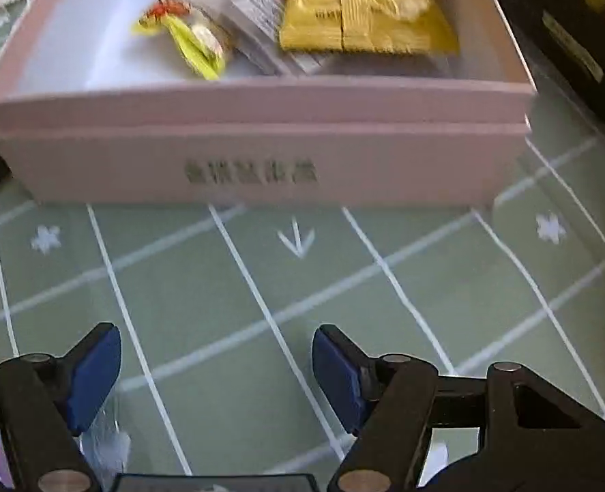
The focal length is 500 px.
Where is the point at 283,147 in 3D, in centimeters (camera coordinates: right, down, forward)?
(-0.6, -3.3, 16.8)

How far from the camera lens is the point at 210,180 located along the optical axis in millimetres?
187

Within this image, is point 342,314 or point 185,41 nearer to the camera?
point 342,314

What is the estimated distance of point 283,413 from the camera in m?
0.17

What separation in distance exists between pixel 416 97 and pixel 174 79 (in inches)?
5.32

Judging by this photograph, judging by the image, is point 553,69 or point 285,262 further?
point 553,69

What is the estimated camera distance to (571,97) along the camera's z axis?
0.23m

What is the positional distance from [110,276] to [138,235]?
2.0 cm

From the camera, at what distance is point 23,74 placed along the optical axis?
175mm

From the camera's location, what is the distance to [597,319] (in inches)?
6.95

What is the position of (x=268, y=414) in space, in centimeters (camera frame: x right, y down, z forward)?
(-1.0, 5.7, 16.5)

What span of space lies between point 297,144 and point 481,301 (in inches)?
3.52

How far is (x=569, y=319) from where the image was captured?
0.582 ft

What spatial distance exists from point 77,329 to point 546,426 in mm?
163

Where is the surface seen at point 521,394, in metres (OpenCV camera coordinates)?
(0.041, 0.028, 0.086)

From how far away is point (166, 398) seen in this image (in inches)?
6.57

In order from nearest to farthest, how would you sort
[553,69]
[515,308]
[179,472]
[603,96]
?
[179,472]
[515,308]
[603,96]
[553,69]

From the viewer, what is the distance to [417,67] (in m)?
0.23

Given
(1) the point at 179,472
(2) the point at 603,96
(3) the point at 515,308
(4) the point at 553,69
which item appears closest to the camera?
(1) the point at 179,472

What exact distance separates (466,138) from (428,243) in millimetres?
48

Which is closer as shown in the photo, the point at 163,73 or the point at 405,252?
the point at 405,252

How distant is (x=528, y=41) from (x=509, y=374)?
0.753ft

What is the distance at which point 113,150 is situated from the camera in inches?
6.63
